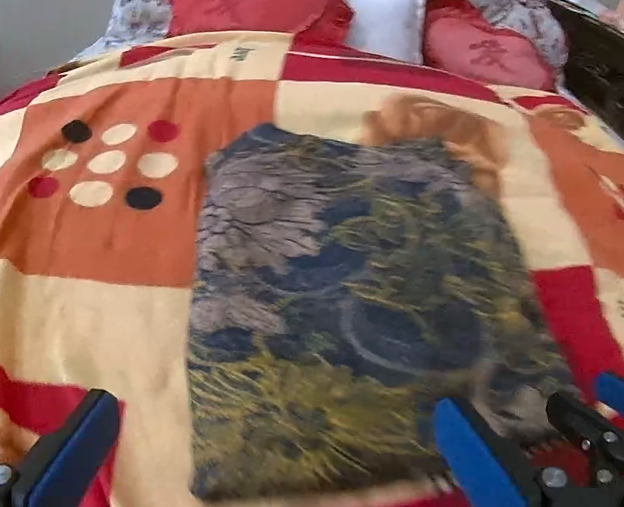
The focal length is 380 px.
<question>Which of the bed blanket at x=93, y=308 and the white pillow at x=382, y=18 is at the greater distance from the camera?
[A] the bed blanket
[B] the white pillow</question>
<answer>[B] the white pillow</answer>
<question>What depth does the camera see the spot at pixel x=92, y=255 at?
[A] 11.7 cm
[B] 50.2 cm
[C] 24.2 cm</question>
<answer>[C] 24.2 cm</answer>
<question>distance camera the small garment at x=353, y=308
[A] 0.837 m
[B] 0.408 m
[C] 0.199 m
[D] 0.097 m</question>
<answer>[C] 0.199 m</answer>
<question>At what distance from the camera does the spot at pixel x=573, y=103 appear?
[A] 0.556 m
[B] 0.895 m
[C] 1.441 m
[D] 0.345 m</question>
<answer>[A] 0.556 m</answer>
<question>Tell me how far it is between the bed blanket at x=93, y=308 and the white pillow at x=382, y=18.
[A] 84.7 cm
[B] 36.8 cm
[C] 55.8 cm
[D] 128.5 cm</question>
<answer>[A] 84.7 cm</answer>
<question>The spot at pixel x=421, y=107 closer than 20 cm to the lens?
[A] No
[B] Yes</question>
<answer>[A] No</answer>
